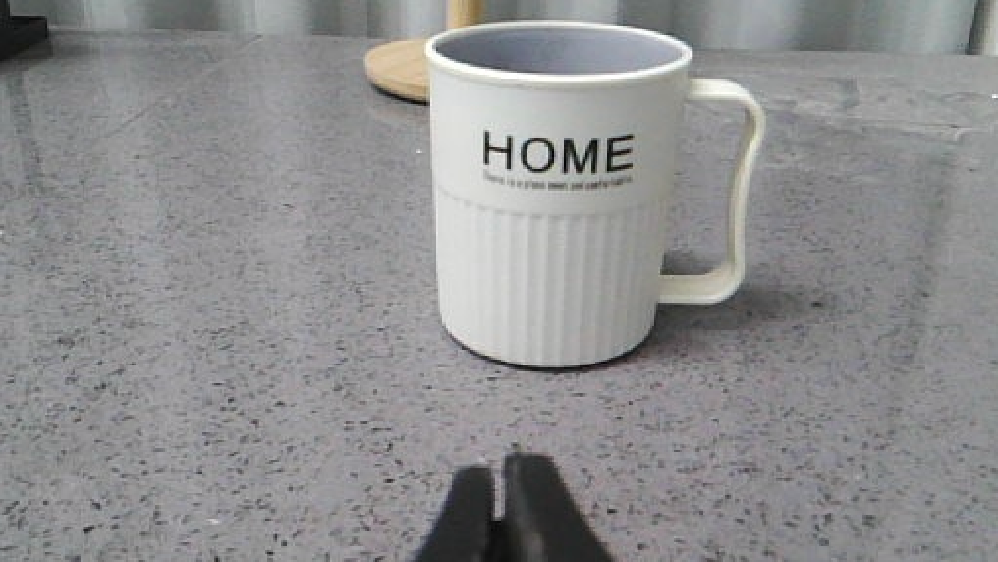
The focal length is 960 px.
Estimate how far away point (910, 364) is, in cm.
32.2
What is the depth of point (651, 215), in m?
0.302
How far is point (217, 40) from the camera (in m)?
0.733
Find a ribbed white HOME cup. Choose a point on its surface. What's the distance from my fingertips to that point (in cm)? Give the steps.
Where the fingertips would meet: pixel (519, 537), depth ≈ 11.7 cm
Ribbed white HOME cup: pixel (554, 195), depth ≈ 28.4 cm
Ahead = object depth - fingertip depth = 28.4 - 11.7 = 16.7 cm
Right of the fingertips ≈ 1.5 cm
Down from the fingertips ≈ -5.4 cm
Total distance = √(ahead² + right² + down²) = √(16.7² + 1.5² + (-5.4)²) = 17.6 cm
